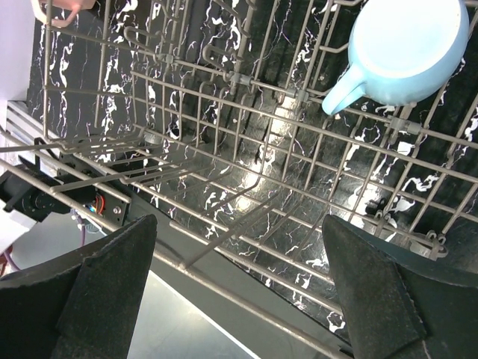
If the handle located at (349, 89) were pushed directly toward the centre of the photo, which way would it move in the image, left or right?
Left.
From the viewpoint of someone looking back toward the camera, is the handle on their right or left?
Left.
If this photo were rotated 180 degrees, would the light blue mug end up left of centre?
Yes.
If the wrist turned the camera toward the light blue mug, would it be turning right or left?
Right.
